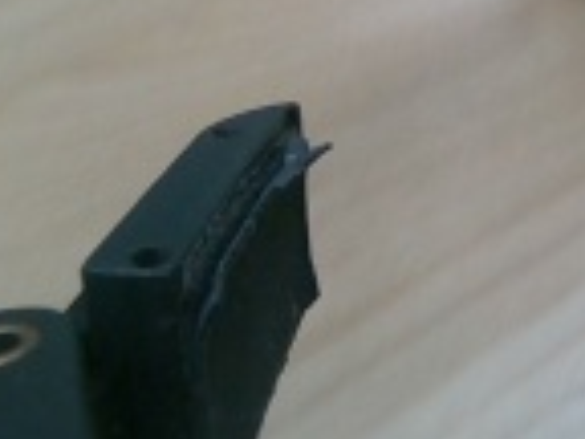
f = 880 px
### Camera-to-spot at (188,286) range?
About 7.5 cm

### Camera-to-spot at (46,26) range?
About 25.5 cm

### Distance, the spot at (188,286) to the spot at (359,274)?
About 12.4 cm

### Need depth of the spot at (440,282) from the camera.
About 19.1 cm

